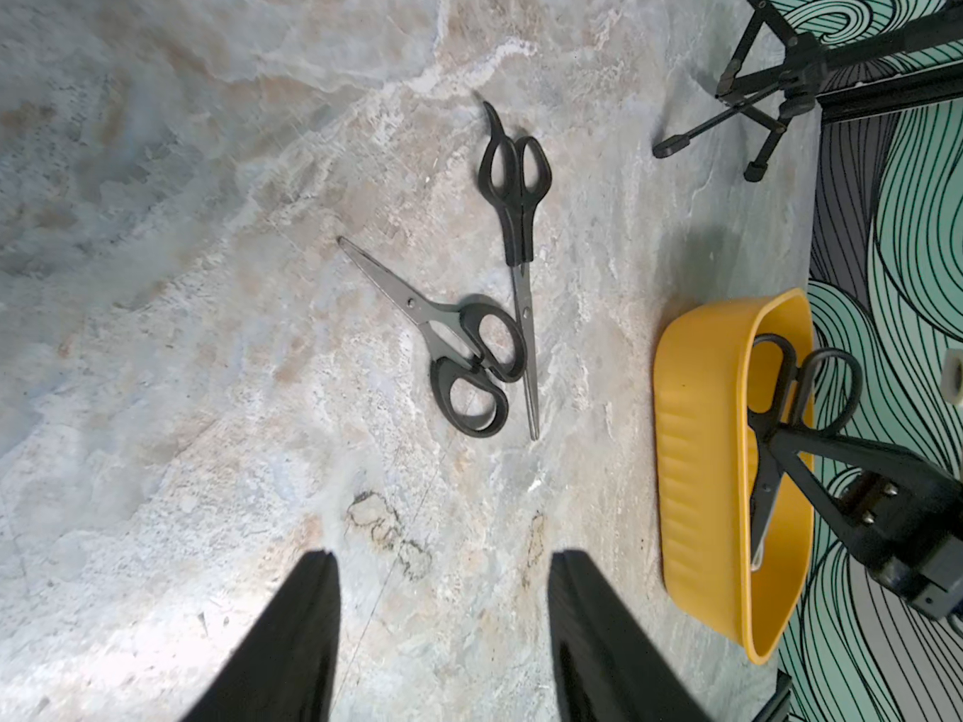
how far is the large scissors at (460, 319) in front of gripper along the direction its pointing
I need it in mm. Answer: 134 mm
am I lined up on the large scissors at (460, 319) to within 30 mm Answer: yes
